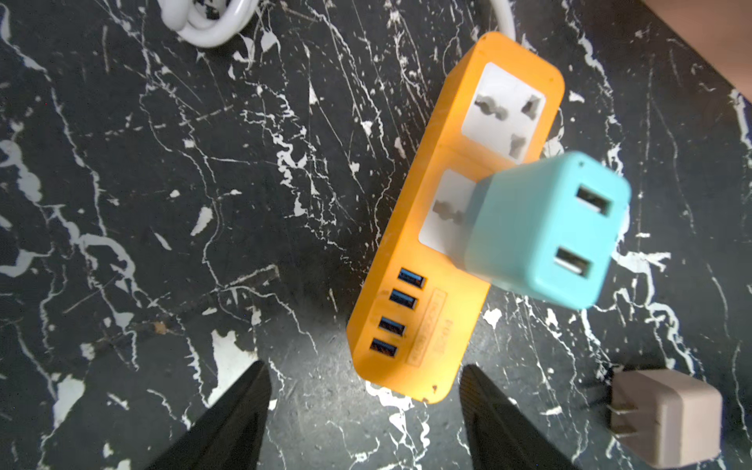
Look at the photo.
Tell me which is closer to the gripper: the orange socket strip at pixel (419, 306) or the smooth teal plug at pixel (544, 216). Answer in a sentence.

Of the orange socket strip at pixel (419, 306) and the smooth teal plug at pixel (544, 216), the manipulator's fingertips sit nearer to the orange socket strip.

